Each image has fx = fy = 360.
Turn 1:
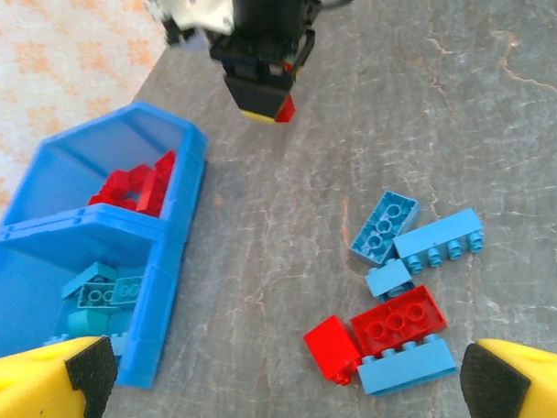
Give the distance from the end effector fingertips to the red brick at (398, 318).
20.3 cm
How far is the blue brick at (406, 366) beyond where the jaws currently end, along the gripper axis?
10.9 cm
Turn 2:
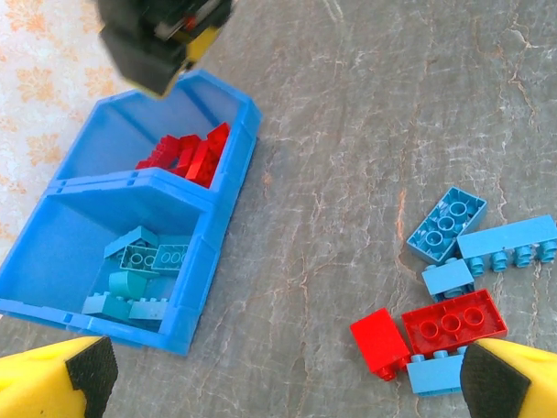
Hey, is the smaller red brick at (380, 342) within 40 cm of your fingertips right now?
Yep
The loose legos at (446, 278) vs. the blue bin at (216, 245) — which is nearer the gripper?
The loose legos
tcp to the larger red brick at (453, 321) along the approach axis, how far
13.5 cm
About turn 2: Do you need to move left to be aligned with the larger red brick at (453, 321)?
Nope
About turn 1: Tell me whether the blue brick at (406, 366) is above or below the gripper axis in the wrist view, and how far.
12.4 cm down
